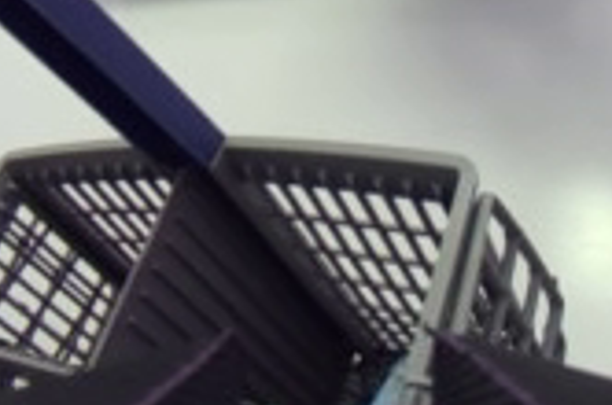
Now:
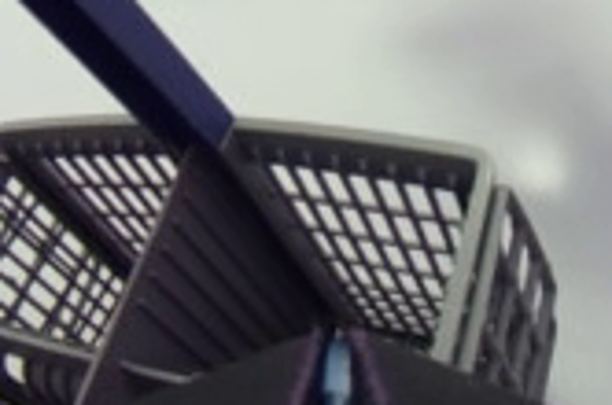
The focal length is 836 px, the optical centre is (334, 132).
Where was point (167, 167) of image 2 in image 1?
[166, 189]
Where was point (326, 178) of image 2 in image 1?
[317, 195]
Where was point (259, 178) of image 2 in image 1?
[255, 198]
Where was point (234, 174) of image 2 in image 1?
[227, 194]
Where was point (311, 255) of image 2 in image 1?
[315, 276]
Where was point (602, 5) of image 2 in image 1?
out of view
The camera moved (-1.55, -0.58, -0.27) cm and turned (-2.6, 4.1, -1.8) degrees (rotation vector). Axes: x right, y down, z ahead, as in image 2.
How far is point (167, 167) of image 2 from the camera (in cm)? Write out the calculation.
In image 1: (166, 189)
Lens distortion: small
Corrected for the turn = (166, 189) rotated by (2.6, -4.1, 1.8) degrees = (102, 145)
Disparity in x = 102 − 167 = -65 px
Pixels from centre = 102 − 334 = -232 px
Depth = (focal length × move right − pixels from centre × move ahead) ÷ disparity = (836 × (-1.55) − (-232) × (-0.27)) ÷ (-65) = (-1295.8 − 62.64) ÷ (-65) = -1358.44 ÷ (-65) = 20.9 cm
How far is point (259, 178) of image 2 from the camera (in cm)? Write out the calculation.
In image 1: (255, 198)
Lens distortion: small
Corrected for the turn = (255, 198) rotated by (2.6, -4.1, 1.8) degrees = (193, 157)
Disparity in x = 193 − 259 = -66 px
Pixels from centre = 193 − 334 = -141 px
Depth = (focal length × move right − pixels from centre × move ahead) ÷ disparity = (836 × (-1.55) − (-141) × (-0.27)) ÷ (-66) = (-1295.8 − 38.07) ÷ (-66) = -1333.87 ÷ (-66) = 20.2 cm
